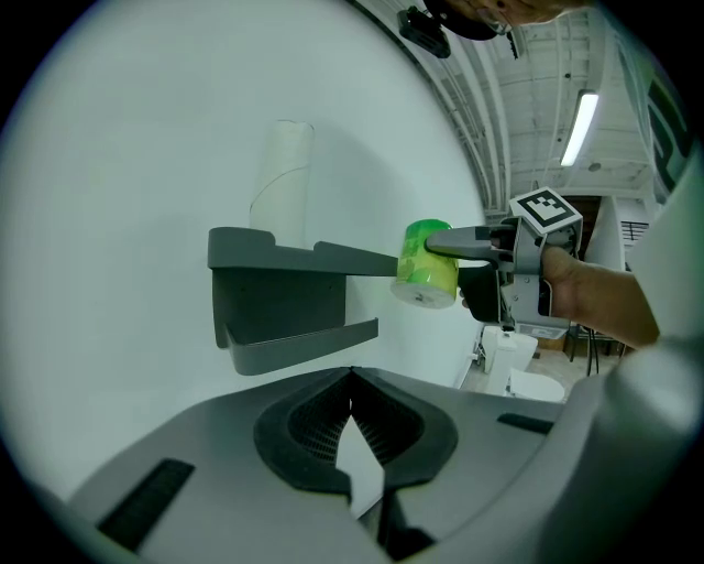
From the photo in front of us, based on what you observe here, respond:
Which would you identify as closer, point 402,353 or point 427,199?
point 402,353

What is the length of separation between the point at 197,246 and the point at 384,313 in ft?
0.976

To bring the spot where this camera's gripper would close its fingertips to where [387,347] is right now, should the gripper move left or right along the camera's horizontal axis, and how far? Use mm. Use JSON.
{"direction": "right", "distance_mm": 71}

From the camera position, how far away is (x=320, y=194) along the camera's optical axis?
0.208 meters

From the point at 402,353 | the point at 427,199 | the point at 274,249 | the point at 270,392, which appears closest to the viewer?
the point at 270,392

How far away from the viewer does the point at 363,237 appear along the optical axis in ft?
0.867

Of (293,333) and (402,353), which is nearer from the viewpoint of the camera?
(293,333)

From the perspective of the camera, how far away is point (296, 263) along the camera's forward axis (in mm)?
97

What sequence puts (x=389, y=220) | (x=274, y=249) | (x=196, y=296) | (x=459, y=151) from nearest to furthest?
(x=274, y=249)
(x=196, y=296)
(x=389, y=220)
(x=459, y=151)

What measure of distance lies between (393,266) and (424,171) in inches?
17.36

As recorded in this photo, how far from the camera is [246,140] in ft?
0.451

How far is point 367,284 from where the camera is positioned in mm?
277

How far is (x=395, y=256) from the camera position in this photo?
1.061 feet

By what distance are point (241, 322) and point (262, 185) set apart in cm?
15.0

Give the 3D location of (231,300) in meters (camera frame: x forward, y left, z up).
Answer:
(0.145, 0.118, -0.020)

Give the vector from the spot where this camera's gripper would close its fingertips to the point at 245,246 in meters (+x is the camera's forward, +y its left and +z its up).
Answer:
(-0.033, 0.062, 0.071)

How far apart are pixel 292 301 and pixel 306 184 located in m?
0.142

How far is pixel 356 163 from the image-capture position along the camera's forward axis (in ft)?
0.814

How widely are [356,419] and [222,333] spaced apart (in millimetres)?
145

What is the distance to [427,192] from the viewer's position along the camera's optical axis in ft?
1.406

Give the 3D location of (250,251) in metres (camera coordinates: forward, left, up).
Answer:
(0.079, 0.052, 0.015)

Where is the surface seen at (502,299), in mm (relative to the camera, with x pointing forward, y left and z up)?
(169, -197, -24)

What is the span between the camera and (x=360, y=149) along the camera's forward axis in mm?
252

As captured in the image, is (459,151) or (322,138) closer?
(322,138)

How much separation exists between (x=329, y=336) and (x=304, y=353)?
0.025 m

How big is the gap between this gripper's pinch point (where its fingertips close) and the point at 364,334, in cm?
5.3

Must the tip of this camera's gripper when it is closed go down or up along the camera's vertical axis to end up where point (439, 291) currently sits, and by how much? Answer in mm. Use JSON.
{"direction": "up", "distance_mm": 40}
